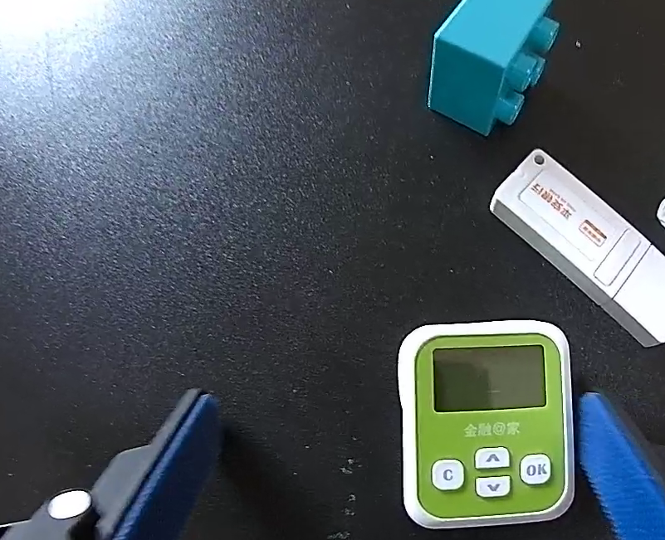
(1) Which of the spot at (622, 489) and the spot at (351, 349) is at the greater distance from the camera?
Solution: spot at (351, 349)
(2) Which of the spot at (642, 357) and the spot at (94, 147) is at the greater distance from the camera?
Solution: spot at (94, 147)
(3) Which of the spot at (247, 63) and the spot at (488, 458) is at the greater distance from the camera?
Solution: spot at (247, 63)
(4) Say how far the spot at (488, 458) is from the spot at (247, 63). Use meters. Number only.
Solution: 0.131
